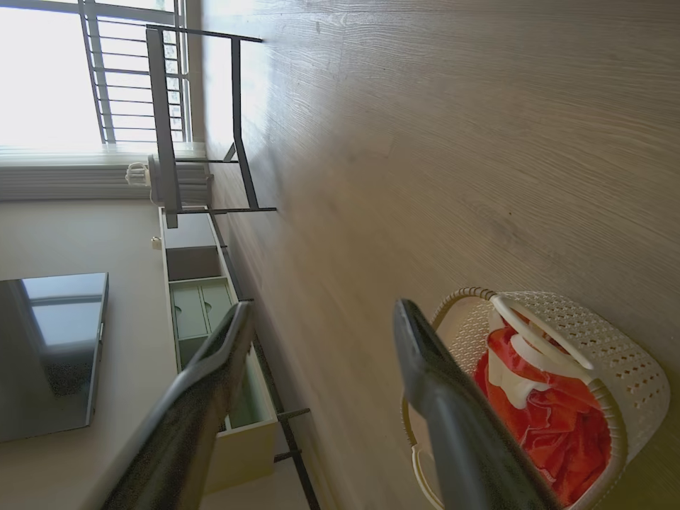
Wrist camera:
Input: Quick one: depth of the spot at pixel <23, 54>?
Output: The depth is 100.2 inches.
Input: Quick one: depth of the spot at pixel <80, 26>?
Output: The depth is 103.5 inches.
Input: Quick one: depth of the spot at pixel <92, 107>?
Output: The depth is 115.3 inches.
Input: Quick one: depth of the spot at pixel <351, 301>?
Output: The depth is 38.3 inches.
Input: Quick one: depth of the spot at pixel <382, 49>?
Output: The depth is 29.5 inches.
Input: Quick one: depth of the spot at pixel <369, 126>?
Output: The depth is 32.5 inches.
